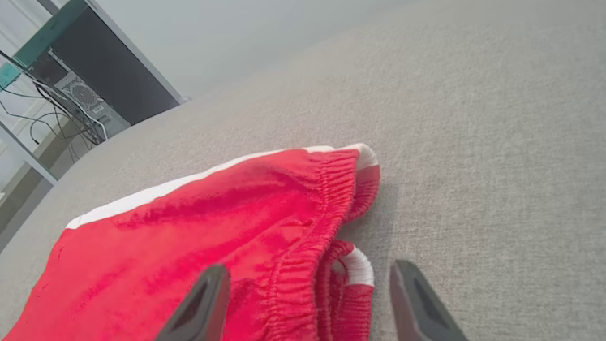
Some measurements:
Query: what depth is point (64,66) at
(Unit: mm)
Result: Point (64,66) appears at a camera distance of 1143 millimetres.
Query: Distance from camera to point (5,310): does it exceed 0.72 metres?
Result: Nope.
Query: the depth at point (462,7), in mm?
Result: From the lens, point (462,7) is about 291 millimetres away.
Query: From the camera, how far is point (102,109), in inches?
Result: Point (102,109) sits 48 inches from the camera.
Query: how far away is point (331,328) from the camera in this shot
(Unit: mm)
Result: In this image, the depth of point (331,328) is roughly 150 millimetres.
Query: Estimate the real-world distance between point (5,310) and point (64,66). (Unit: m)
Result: The distance of point (5,310) from point (64,66) is about 0.95 metres.
